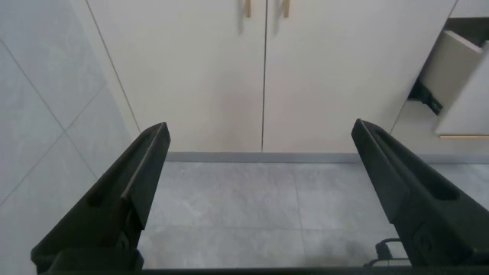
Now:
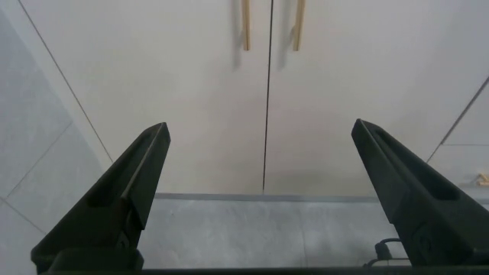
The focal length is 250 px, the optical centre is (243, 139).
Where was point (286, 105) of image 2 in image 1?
[279, 64]
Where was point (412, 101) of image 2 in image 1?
[378, 61]
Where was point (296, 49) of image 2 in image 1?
[286, 16]
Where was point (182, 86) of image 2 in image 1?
[197, 49]
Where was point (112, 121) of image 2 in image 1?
[139, 82]
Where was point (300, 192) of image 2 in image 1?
[293, 149]
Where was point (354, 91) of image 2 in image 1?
[331, 52]
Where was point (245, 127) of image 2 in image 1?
[247, 85]
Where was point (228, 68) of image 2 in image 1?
[233, 33]
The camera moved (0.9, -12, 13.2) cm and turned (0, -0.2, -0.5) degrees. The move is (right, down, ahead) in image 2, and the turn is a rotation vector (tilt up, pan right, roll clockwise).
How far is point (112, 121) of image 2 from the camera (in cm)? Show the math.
In image 1: (139, 82)
Lens distortion: small
With the camera's turn undone = (139, 82) rotated by (0, 0.2, 0.5) degrees = (141, 81)
Disparity in y = 81 − 121 = -40 px
Pixels from centre = 81 − 139 = -58 px
Depth = (focal length × move down − pixels from centre × move ahead) ÷ disparity = (250 × (-12) − (-58) × 13.2) ÷ (-40) = (-3000 − (-765.6)) ÷ (-40) = -2234.4 ÷ (-40) = 55.9 cm
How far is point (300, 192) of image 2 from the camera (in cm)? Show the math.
In image 1: (293, 149)
Lens distortion: small
With the camera's turn undone = (293, 149) rotated by (0, 0.2, 0.5) degrees = (294, 149)
Disparity in y = 149 − 192 = -43 px
Pixels from centre = 149 − 139 = 10 px
Depth = (focal length × move down − pixels from centre × move ahead) ÷ disparity = (250 × (-12) − 10 × 13.2) ÷ (-43) = (-3000 − 132) ÷ (-43) = -3132 ÷ (-43) = 72.8 cm
